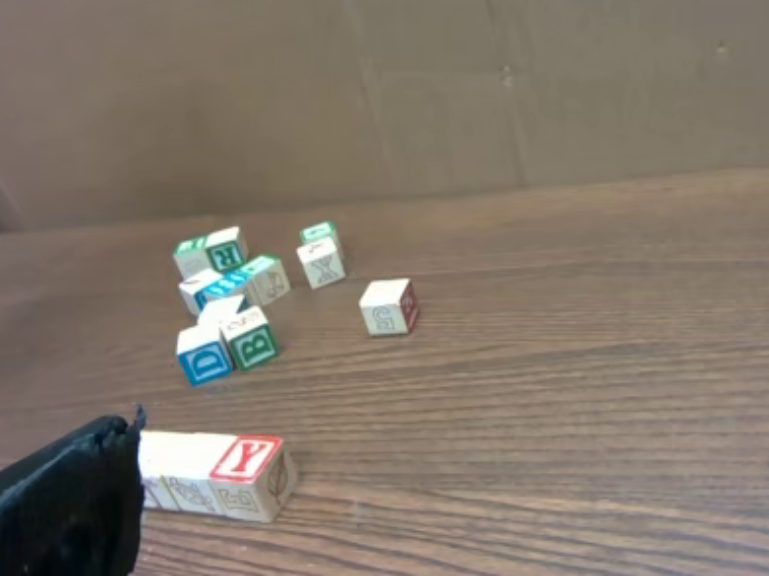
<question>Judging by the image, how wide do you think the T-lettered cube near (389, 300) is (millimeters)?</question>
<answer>The physical width of the T-lettered cube near (389, 300) comes out to 40 mm.</answer>
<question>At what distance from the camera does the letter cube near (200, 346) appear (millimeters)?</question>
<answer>From where the picture was taken, the letter cube near (200, 346) is about 452 mm away.</answer>
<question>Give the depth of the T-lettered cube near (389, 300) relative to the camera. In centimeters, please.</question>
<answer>Along the camera's viewing axis, the T-lettered cube near (389, 300) is 45.4 cm out.</answer>
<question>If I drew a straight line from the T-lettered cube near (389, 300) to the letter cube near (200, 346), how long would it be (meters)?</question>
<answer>The vector from the T-lettered cube near (389, 300) to the letter cube near (200, 346) has a length of 0.138 m.</answer>
